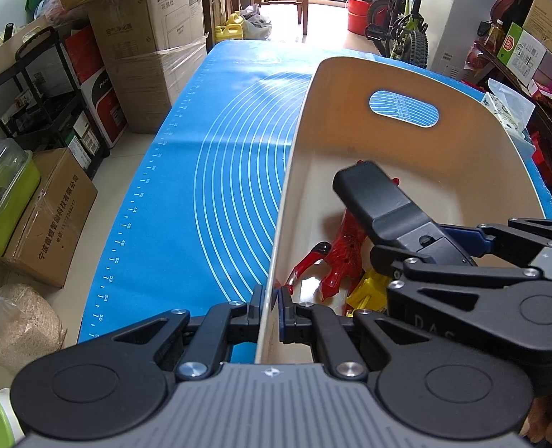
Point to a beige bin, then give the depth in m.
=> x=344, y=112, 0.258 m
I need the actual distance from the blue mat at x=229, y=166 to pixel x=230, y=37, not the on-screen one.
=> 1.212 m
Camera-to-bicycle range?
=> 0.680 m
